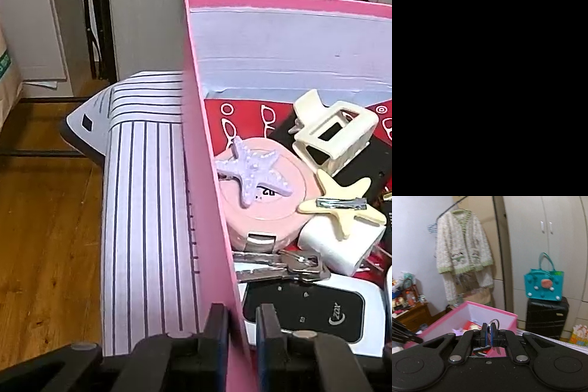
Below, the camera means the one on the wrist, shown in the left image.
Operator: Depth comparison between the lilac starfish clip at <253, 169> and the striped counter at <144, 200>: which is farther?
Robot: the striped counter
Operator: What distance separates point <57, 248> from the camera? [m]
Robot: 1.046 meters
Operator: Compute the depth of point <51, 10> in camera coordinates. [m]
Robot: 1.105 meters
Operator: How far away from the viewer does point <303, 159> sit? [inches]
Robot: 11.3 inches
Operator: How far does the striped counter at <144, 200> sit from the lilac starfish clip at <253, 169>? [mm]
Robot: 87 millimeters
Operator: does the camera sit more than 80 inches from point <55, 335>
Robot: nope
